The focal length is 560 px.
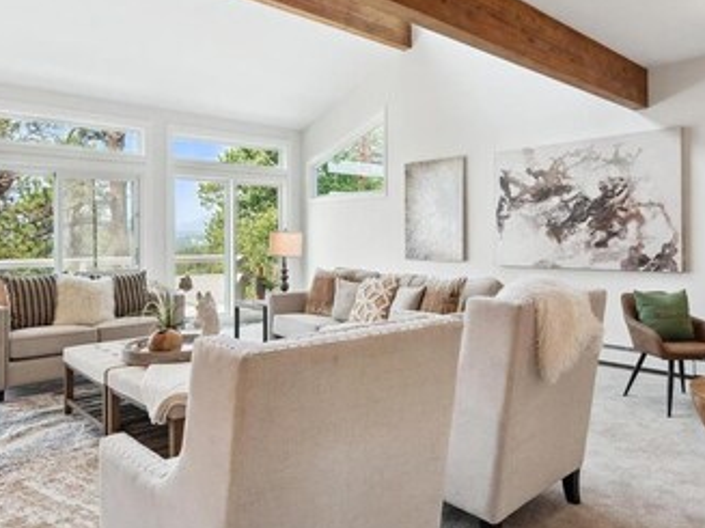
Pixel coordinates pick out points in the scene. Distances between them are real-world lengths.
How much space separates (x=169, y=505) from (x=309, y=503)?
0.32 metres

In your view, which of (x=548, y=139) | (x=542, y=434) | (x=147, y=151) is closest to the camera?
(x=542, y=434)

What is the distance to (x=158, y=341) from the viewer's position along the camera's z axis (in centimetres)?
334

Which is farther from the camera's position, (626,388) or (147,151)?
(147,151)

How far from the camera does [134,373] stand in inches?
121

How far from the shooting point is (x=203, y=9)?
4910 millimetres

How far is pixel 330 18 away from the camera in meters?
5.09

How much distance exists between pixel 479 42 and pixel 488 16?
15 cm

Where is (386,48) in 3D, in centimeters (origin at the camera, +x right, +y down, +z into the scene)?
(40, -246, 622)

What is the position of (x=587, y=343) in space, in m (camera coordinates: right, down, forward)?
(0.91, 0.30, 2.12)

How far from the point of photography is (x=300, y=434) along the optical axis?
1.21m

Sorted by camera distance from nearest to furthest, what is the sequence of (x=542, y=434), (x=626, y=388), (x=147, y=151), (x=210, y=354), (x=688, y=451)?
(x=210, y=354) → (x=542, y=434) → (x=688, y=451) → (x=626, y=388) → (x=147, y=151)

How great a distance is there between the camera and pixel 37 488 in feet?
8.68

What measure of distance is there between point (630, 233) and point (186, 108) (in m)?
4.95

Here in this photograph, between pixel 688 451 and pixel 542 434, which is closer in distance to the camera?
pixel 542 434

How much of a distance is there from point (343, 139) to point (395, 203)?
122 centimetres

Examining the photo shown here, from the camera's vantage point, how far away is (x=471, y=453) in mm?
2017

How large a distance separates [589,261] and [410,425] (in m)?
3.88

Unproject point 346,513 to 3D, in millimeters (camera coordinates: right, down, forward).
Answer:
(-12, 601, 1372)

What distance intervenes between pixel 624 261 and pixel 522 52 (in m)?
2.21

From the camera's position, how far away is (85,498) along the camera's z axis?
2.53 meters

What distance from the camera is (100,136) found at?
6137mm

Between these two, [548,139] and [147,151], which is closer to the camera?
[548,139]
